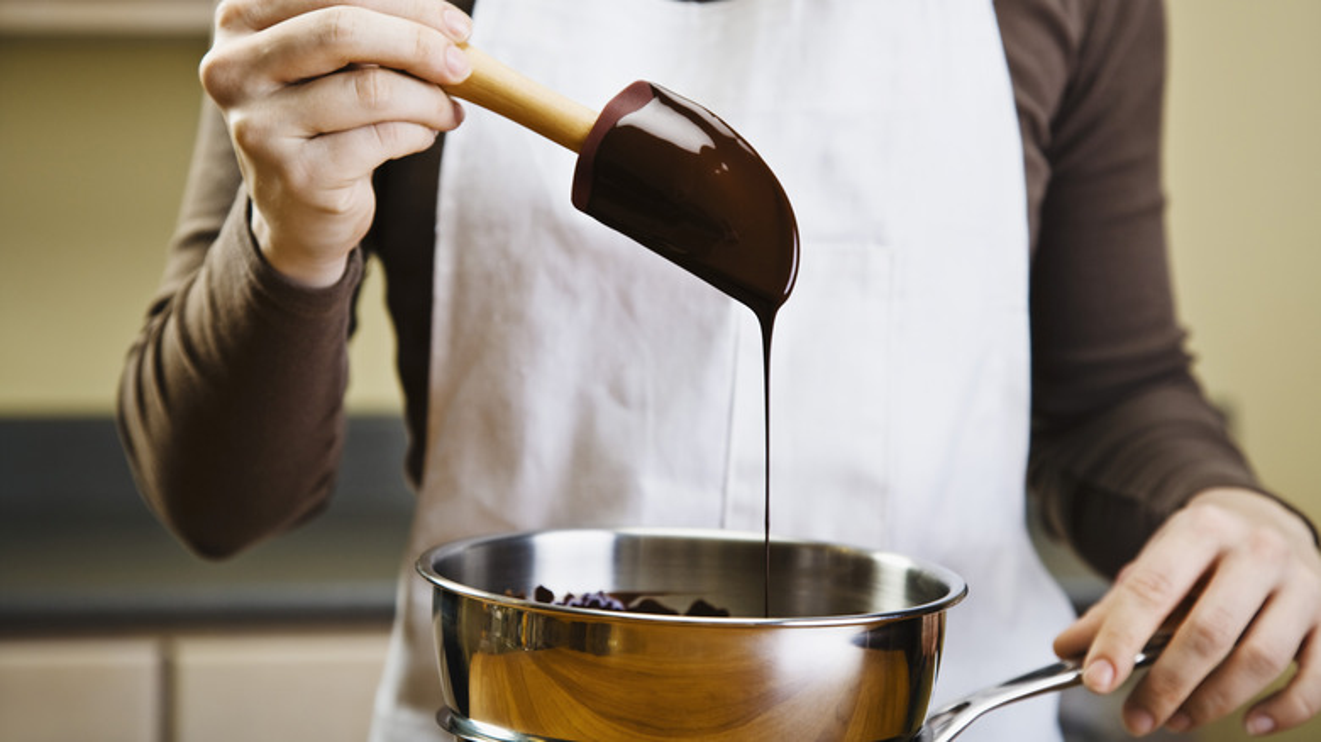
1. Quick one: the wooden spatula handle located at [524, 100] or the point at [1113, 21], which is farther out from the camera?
The point at [1113, 21].
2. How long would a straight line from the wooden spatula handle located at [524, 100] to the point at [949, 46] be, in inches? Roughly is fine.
13 in.
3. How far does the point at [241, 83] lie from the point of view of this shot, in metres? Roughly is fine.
0.77 m.
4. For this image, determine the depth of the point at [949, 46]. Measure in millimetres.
1020 mm.
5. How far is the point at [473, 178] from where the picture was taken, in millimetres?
990 mm.
